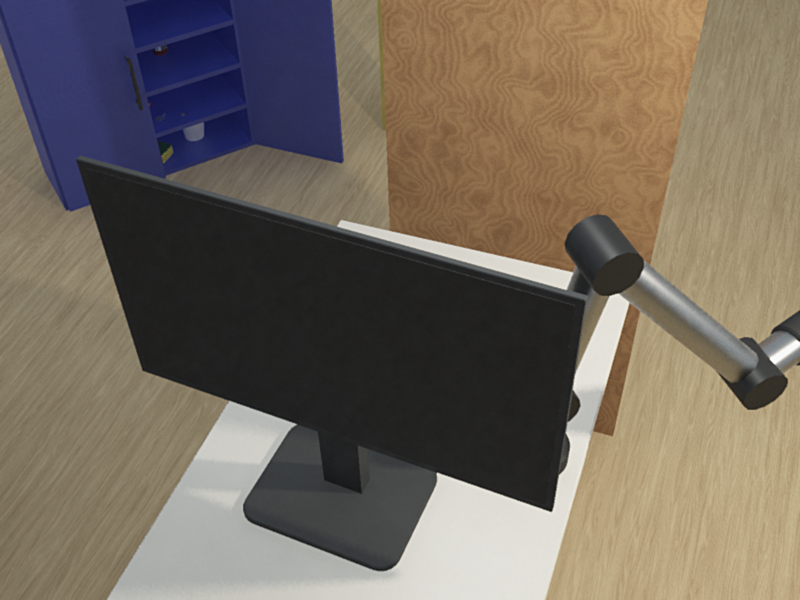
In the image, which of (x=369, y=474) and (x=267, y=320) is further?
(x=369, y=474)

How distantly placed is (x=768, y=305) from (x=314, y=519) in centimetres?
163.8

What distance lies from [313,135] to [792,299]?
4.586 ft

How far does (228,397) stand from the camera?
4.088ft

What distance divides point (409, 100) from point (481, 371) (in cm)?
89.1

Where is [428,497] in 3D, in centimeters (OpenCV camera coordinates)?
(3.7, 25.6, 128.7)

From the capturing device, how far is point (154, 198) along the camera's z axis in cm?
103.6

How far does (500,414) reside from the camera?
1042 mm

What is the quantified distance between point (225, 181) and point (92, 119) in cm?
41.7

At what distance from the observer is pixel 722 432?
222.7cm

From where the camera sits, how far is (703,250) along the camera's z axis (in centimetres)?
265.1

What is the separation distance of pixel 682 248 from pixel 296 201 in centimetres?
107.7

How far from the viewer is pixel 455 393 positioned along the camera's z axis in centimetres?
105.0

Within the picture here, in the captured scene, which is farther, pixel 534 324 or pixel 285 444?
pixel 285 444

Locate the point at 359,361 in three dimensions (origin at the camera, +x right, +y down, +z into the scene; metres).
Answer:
(-0.044, 0.067, 1.081)

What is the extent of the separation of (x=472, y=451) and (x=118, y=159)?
1.978 metres

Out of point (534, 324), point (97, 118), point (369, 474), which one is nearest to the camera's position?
point (534, 324)

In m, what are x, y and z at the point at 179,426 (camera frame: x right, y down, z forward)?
(-0.505, 0.290, 2.271)

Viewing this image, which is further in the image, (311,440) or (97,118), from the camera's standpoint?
(97,118)

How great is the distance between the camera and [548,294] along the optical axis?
0.896 m

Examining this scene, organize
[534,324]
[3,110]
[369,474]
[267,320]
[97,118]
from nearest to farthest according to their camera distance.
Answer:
1. [534,324]
2. [267,320]
3. [369,474]
4. [97,118]
5. [3,110]

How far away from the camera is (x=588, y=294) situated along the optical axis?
3.630ft

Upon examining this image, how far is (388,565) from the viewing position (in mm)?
1217
